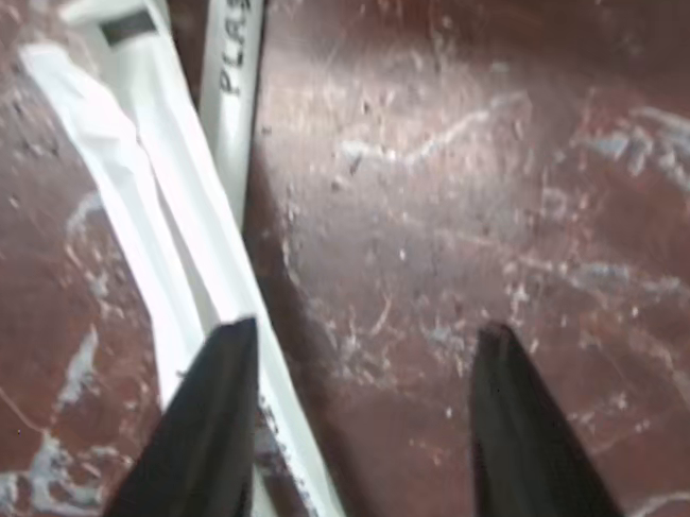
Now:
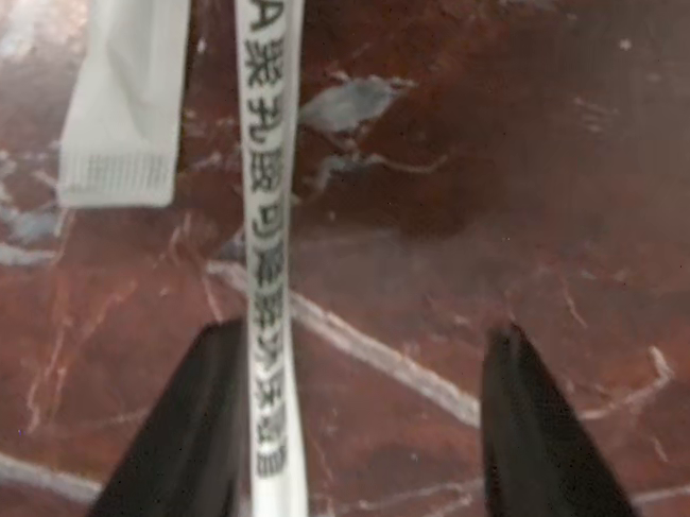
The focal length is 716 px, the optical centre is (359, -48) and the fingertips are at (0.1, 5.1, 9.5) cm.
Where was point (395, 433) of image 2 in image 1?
out of view
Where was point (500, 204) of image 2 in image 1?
[382, 506]
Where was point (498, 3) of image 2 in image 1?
[358, 384]
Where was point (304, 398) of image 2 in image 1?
out of view
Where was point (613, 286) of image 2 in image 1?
out of view
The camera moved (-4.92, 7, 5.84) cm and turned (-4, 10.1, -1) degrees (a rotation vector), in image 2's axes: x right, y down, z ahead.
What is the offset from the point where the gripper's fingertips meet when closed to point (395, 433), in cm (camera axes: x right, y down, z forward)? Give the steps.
In image 1: out of view, so can't triangulate
Depth by eye ≈ 12.5 cm
Right of the camera ≈ 0.6 cm
Down from the camera ≈ 7.9 cm
Offset = (right, down, depth) - fingertips = (0.6, 7.9, 12.5) - (0.1, 5.1, 9.5) = (0.5, 2.8, 3.0) cm
Would closing now pinch that exact spot? no
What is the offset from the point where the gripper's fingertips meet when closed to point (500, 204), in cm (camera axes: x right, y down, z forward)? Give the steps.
In image 1: (382, 506)
Lens distortion: small
With the camera's turn undone = (382, 506) rotated by (4, -10.1, 1) degrees = (248, 435)
Shift in x = 248 - 500 = -252 px
Pixels from centre = 248 - 359 = -111 px
Depth = (focal length * move right - pixels from centre * move ahead) / shift = (716 * (-4.92) - (-111) * 5.84) / (-252) = (-3522.72 - (-648.24)) / (-252) = -2874.48 / (-252) = 11.4 cm
Right of the camera ≈ 2.3 cm
Down from the camera ≈ 3.7 cm
Offset = (right, down, depth) - fingertips = (2.3, 3.7, 11.4) - (0.1, 5.1, 9.5) = (2.2, -1.4, 1.9) cm
Would closing now pinch that exact spot? no
